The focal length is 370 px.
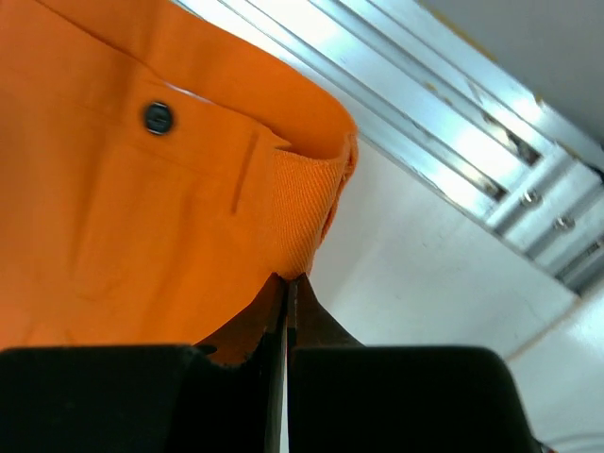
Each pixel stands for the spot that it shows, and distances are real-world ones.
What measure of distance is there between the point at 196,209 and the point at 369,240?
11.9cm

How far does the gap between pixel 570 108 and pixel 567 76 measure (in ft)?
0.06

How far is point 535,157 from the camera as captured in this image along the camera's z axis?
23.8 centimetres

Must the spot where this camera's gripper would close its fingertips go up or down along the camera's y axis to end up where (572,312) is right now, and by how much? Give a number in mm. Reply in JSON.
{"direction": "down", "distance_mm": 39}

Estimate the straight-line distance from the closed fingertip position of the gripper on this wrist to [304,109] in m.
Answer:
0.11

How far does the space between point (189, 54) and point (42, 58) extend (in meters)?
0.09

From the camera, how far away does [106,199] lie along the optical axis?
0.824ft

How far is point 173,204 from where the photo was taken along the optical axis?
0.814 ft

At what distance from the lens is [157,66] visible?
0.22m

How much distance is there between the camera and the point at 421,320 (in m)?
0.28

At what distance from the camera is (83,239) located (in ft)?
0.86

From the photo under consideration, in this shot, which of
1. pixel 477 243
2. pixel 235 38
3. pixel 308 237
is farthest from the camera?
pixel 477 243

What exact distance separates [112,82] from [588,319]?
0.35 m

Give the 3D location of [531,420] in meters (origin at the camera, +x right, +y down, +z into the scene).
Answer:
(0.180, 0.151, 0.291)

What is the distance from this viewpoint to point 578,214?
0.25 metres

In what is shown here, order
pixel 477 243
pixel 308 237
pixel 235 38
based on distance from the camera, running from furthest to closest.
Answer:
pixel 477 243, pixel 235 38, pixel 308 237

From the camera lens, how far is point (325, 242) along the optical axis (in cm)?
26.4

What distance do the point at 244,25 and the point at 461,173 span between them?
0.17m

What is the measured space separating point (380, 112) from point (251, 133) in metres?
0.08

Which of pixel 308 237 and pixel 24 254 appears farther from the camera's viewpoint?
pixel 24 254

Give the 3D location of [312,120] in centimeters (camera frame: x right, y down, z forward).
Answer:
(0.5, -6.3, 21.8)

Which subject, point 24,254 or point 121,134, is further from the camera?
point 24,254

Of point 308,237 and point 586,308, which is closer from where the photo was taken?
point 308,237

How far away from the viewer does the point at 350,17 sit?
22.2 cm

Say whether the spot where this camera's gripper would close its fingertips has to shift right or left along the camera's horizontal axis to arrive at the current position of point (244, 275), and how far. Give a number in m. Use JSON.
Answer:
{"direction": "left", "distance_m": 0.034}

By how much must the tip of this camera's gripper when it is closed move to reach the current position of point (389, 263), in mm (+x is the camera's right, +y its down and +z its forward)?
(66, 5, 116)

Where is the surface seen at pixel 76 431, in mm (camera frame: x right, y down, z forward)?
(-18, 16, 29)
